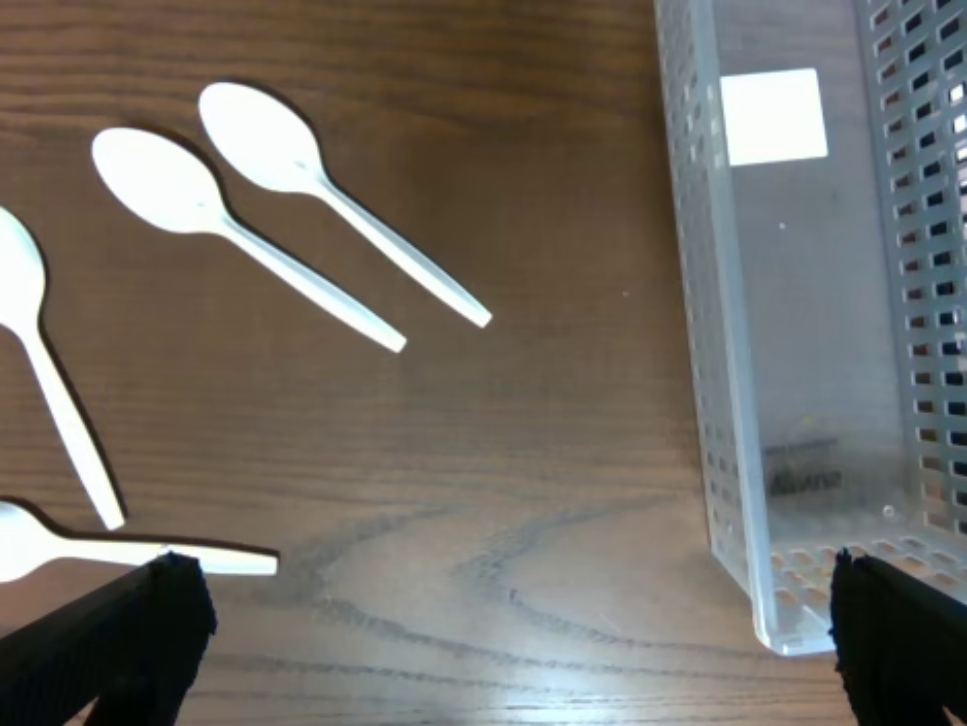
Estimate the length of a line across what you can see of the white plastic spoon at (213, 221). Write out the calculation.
Actual size ≈ 16.2 cm
Edges: (97, 134), (371, 339)
Apparent size = √((371 - 97)² + (339 - 134)²) = 342 px
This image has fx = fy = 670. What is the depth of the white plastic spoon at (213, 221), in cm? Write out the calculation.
Depth = focal length × actual size / apparent size = 670 × 16.2 / 342 = 31.7 cm
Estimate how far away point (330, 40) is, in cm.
32.5
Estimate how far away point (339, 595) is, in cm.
31.9
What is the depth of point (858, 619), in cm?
8.7
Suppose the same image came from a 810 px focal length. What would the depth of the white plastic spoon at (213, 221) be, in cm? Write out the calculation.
Depth = focal length × actual size / apparent size = 810 × 16.2 / 342 = 38.4 cm
